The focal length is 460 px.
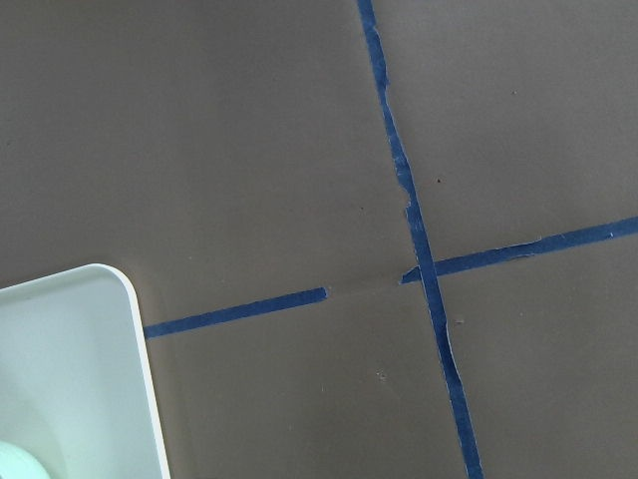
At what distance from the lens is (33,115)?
0.400m

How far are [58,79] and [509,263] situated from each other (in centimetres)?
39.3

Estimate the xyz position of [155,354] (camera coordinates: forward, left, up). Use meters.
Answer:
(0.360, 0.129, -0.091)

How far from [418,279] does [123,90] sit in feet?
0.922

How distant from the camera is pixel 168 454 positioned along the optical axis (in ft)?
1.158

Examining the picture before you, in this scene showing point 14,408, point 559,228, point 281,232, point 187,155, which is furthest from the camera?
point 14,408

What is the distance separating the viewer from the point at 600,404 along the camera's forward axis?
0.284 metres

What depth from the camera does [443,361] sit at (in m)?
0.308

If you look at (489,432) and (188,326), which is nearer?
(489,432)

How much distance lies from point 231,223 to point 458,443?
220 mm

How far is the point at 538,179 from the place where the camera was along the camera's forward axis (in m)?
0.298

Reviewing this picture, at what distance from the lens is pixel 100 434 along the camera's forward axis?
367 mm

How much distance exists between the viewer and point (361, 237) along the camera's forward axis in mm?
325

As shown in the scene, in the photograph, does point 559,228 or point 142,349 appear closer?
point 559,228

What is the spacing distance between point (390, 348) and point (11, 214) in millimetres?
343

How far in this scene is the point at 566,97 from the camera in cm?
29.6

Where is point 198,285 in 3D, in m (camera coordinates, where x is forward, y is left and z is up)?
(0.354, 0.093, -0.037)

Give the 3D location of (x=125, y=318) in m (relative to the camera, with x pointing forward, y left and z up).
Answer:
(0.366, 0.155, -0.064)

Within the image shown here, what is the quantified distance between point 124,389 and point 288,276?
0.532 feet

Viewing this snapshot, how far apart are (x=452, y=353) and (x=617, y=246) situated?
12.2 centimetres

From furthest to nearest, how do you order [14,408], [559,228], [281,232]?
[14,408] > [281,232] > [559,228]

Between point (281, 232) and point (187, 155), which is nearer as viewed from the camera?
point (281, 232)

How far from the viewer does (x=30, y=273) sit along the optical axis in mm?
393
